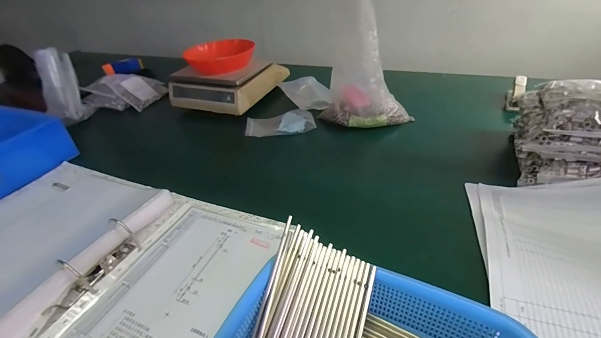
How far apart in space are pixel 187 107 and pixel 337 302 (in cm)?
69.5

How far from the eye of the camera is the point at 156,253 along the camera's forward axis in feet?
1.451

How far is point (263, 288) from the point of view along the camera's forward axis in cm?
33.3

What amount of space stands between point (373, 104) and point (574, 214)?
0.413m

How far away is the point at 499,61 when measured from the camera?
156.3cm

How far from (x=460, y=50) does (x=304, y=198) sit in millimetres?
1457

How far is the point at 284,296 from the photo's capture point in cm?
32.6

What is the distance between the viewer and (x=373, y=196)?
0.735 meters

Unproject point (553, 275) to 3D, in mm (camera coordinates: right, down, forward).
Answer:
(321, 135, 364)

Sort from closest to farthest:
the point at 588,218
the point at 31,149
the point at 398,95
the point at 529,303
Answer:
the point at 529,303 < the point at 588,218 < the point at 31,149 < the point at 398,95

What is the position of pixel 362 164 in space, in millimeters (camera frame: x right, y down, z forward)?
(161, -13, 743)

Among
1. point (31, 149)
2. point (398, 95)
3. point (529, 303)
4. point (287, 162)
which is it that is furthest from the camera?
point (398, 95)

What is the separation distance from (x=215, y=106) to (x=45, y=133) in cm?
36.4

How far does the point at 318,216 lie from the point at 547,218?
0.461m

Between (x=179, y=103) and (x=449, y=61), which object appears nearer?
(x=179, y=103)

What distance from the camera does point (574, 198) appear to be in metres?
0.448

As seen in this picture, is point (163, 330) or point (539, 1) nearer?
point (163, 330)

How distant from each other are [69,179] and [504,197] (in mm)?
830

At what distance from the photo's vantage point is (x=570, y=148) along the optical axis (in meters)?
0.446

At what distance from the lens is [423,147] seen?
0.713 metres

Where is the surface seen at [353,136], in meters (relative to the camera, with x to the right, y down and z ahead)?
(0.137, -0.084, 0.744)

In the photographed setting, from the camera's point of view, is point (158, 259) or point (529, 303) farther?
point (158, 259)

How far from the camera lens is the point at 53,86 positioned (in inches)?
29.30
